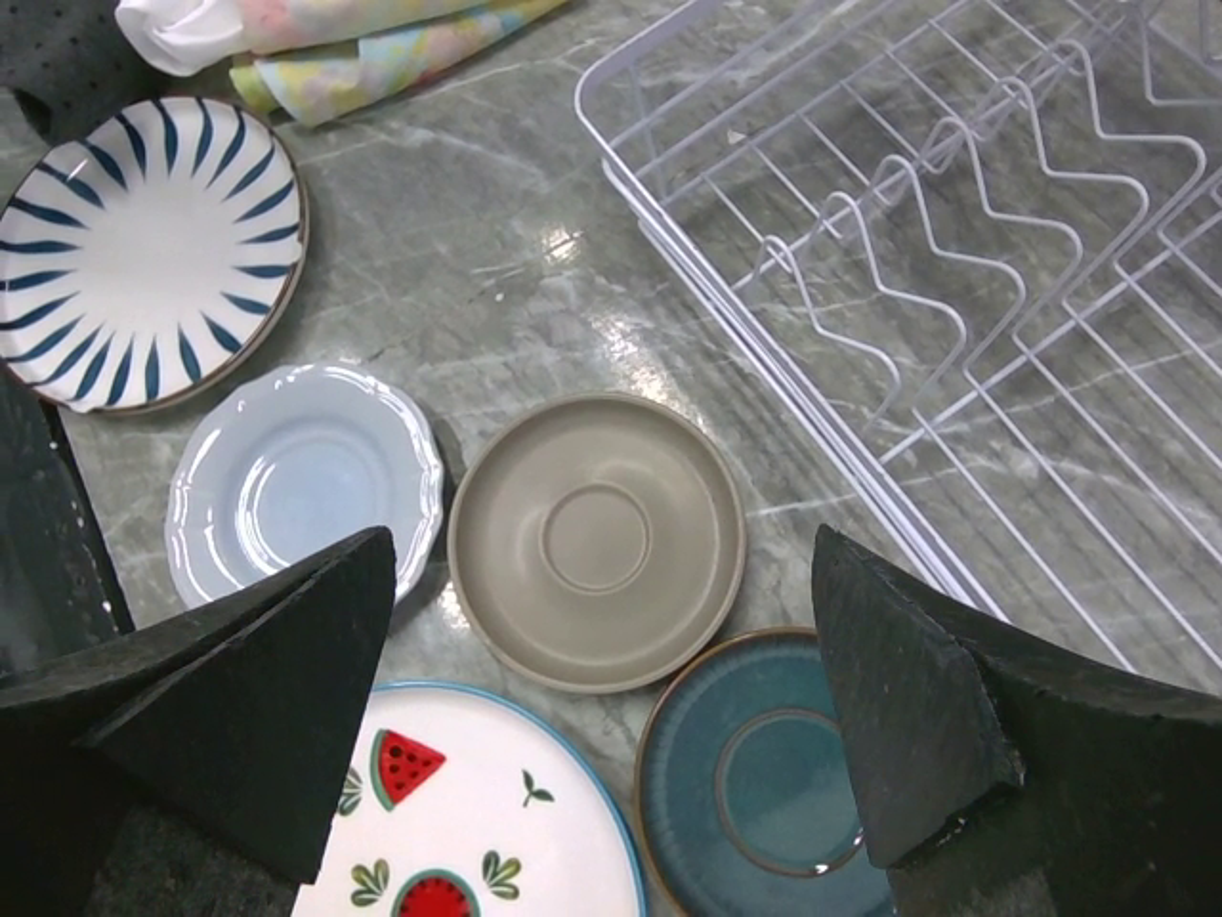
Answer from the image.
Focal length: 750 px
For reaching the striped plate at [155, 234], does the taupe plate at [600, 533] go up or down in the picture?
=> up
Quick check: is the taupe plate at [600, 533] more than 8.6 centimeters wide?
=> yes
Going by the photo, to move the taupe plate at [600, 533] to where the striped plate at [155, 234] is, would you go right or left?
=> left
